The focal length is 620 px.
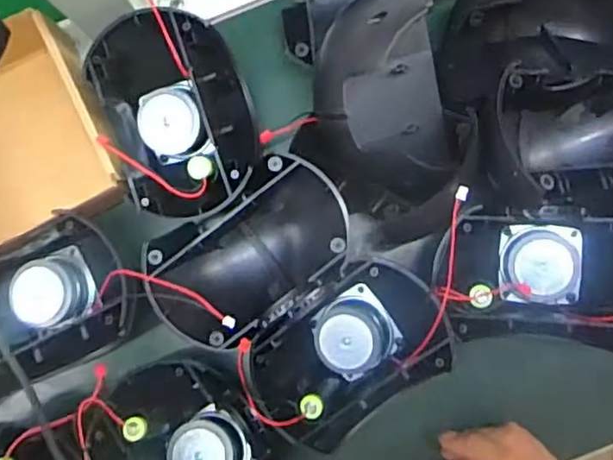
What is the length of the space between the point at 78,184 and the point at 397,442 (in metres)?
0.33

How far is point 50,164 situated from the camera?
1.631 feet

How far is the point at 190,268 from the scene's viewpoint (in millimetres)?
432

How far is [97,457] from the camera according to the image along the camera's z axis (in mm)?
418

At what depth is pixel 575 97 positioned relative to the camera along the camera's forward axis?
42.8 cm

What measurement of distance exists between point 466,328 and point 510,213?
79mm

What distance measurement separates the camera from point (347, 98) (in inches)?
13.92

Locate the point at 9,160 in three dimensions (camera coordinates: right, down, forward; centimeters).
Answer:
(-22.8, -5.4, 47.8)

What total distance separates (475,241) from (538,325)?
0.07m

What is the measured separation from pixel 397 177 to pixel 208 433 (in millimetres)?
205

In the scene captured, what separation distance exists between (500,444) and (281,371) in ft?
0.49

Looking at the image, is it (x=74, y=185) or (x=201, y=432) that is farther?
(x=74, y=185)

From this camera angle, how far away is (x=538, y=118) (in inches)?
17.25

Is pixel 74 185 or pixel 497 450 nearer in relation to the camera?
pixel 497 450

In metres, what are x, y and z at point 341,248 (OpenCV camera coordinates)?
(0.022, 0.012, 0.387)

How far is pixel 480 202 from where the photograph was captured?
39.1 centimetres

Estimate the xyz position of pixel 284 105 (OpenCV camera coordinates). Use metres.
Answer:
(-0.017, -0.097, 0.480)

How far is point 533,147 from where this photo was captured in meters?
0.44

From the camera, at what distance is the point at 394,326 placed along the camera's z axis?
41.8 cm

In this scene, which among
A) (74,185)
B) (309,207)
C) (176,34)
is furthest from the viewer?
(74,185)

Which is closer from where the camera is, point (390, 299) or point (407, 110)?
point (407, 110)

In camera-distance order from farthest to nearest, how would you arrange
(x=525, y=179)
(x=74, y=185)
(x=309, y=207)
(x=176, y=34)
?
(x=74, y=185), (x=309, y=207), (x=176, y=34), (x=525, y=179)

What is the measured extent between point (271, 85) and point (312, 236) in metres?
0.12
